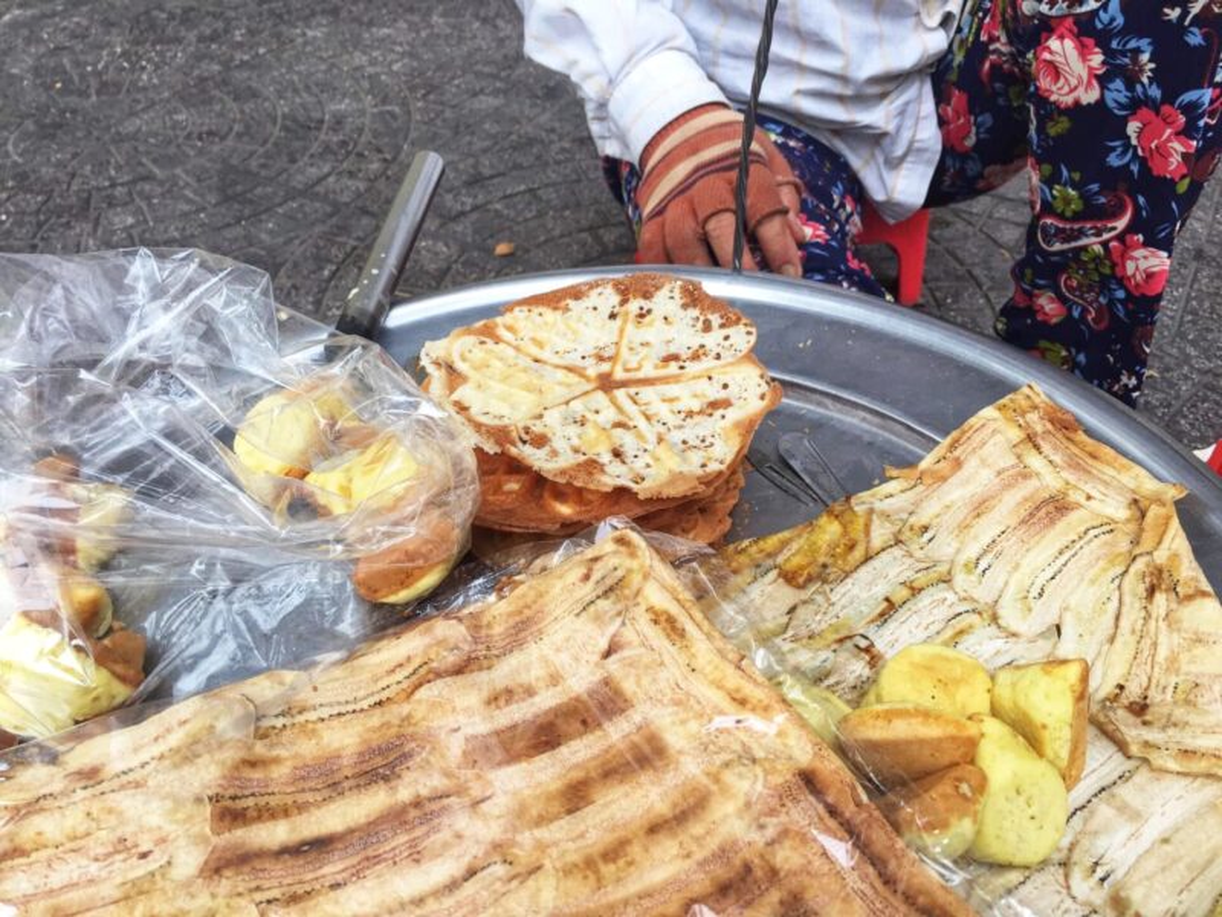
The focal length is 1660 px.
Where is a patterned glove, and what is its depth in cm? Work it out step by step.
Location: (711, 194)
Endpoints: (643, 153), (801, 257)
Span in pixels = √((801 − 643)² + (257 − 153)²) = 189 px
Actual span ≈ 10.6 cm
Depth = focal length × actual span / span in pixels = 1660 × 10.6 / 189 = 93.1 cm
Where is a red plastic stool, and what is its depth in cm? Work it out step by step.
Location: (901, 246)
Endpoints: (868, 204), (920, 298)
Span in pixels = √((920 − 868)² + (298 − 204)²) = 107 px
Actual span ≈ 7.9 cm
Depth = focal length × actual span / span in pixels = 1660 × 7.9 / 107 = 122.6 cm
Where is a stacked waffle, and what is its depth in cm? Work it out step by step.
Location: (607, 407)
Endpoints: (429, 392), (772, 407)
Span in pixels = √((772 − 429)² + (407 − 392)²) = 343 px
Actual span ≈ 16.0 cm
Depth = focal length × actual span / span in pixels = 1660 × 16.0 / 343 = 77.4 cm
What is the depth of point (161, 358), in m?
0.749
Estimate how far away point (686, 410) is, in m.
0.774
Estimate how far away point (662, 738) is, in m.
0.626
